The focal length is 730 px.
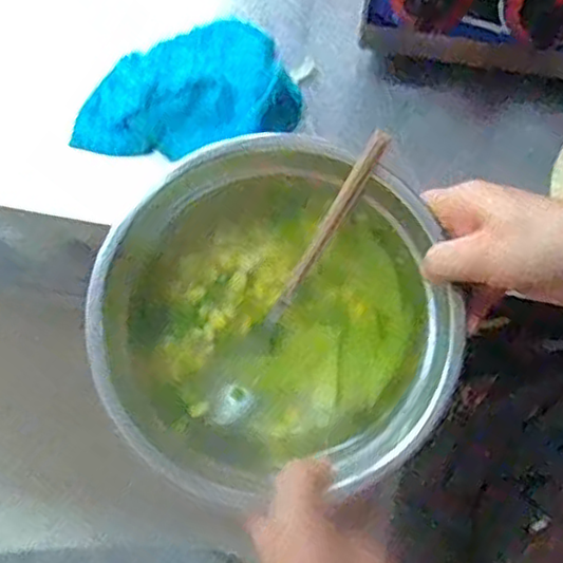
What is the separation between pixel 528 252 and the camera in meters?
0.376

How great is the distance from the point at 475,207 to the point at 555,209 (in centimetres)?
4.1

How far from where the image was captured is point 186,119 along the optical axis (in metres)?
0.555

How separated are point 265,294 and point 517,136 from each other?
270mm

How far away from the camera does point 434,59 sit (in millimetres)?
555

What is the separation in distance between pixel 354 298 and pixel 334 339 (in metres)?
0.029

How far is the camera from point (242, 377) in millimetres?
460

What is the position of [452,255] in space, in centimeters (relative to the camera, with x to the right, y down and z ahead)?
(9.3, -1.4, 39.4)

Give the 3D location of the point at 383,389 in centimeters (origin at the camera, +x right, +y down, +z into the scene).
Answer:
(6.5, 6.8, 45.9)

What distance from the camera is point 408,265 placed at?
17.78 inches

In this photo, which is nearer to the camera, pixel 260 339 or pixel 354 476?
pixel 354 476

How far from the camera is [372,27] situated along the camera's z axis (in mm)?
538

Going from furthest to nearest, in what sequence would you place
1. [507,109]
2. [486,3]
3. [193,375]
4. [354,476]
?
1. [507,109]
2. [486,3]
3. [193,375]
4. [354,476]

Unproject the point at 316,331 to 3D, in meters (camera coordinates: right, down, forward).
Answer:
(0.022, 0.032, 0.464)

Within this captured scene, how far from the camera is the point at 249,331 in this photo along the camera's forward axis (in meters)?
0.463

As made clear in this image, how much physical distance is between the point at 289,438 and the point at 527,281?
0.574ft

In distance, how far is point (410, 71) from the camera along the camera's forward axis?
1.854ft

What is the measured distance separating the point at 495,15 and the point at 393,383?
0.274 metres

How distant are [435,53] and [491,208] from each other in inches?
8.16

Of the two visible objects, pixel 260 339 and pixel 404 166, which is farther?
pixel 404 166

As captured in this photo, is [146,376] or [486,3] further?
[486,3]

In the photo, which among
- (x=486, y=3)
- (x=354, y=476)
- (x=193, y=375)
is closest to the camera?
(x=354, y=476)

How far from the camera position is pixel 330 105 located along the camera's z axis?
0.595 metres
